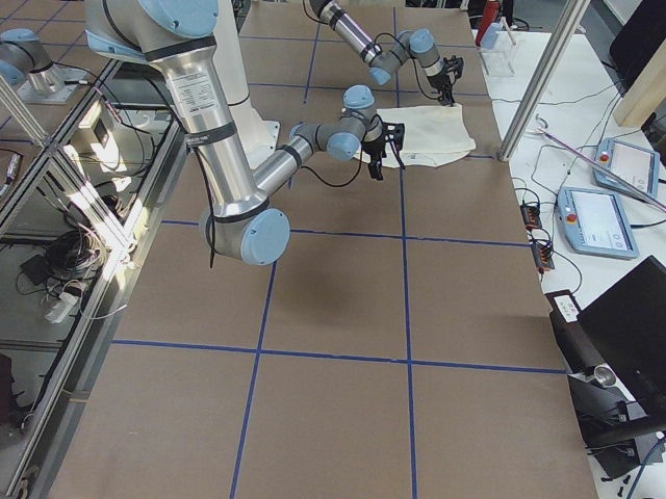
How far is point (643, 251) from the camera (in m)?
1.321
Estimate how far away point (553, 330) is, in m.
1.070
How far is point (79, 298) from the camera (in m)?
1.861
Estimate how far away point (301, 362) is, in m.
1.007
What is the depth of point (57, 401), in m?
1.664
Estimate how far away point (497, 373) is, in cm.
99.0
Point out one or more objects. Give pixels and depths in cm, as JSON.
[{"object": "silver metal cylinder", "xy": [603, 374], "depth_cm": 106.2}, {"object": "wooden dowel stick", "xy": [503, 19], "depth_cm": 194.3}, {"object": "white power strip", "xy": [66, 303], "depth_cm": 184.4}, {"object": "clear acrylic rack", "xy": [498, 60], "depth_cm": 198.1}, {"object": "aluminium frame post", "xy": [543, 71], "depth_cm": 113.9}, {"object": "reacher grabber stick", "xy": [578, 152], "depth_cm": 159.8}]
